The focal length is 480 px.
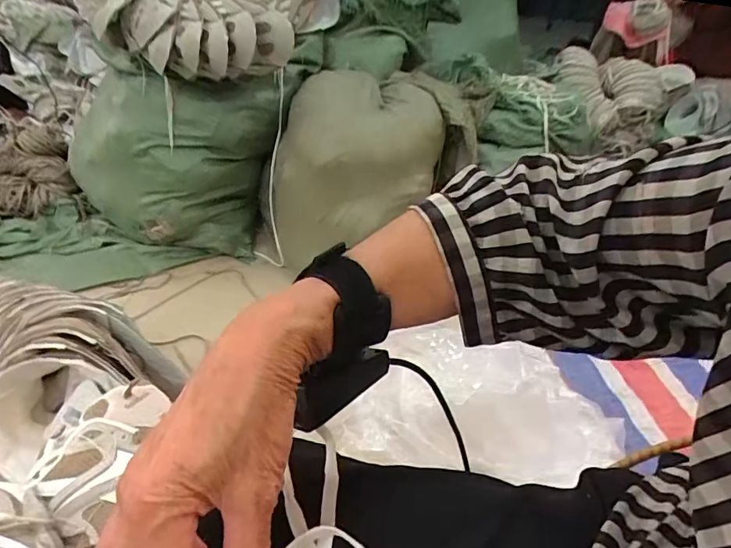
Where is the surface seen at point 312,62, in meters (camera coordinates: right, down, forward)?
(-0.134, -0.538, 1.225)

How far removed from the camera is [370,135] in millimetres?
1086

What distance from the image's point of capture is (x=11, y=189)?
1.459m

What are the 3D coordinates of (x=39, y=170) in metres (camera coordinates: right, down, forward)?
(-1.002, -0.318, 1.485)

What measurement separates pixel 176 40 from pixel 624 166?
105.4cm

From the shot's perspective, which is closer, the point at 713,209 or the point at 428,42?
the point at 713,209

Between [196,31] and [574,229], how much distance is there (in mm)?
1002

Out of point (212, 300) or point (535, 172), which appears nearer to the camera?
point (535, 172)

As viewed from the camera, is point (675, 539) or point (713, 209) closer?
point (713, 209)

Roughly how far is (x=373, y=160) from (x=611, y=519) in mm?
952

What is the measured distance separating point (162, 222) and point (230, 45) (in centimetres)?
48.8

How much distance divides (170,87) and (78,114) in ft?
4.087

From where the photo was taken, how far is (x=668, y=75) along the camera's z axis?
77.34 inches

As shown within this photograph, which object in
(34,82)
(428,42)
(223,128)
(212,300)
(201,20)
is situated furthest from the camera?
(34,82)

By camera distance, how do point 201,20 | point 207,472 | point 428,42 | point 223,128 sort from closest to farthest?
point 207,472 → point 201,20 → point 223,128 → point 428,42

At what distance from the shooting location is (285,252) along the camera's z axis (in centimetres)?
125.0

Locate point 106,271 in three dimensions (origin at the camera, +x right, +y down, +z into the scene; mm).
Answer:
(-720, -8, 1343)

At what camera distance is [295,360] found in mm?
228

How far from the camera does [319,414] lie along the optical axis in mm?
285

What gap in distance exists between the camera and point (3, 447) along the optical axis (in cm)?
53.6

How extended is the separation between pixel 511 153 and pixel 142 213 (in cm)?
95.0

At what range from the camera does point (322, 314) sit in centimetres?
24.1

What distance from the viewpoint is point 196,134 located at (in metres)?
1.169
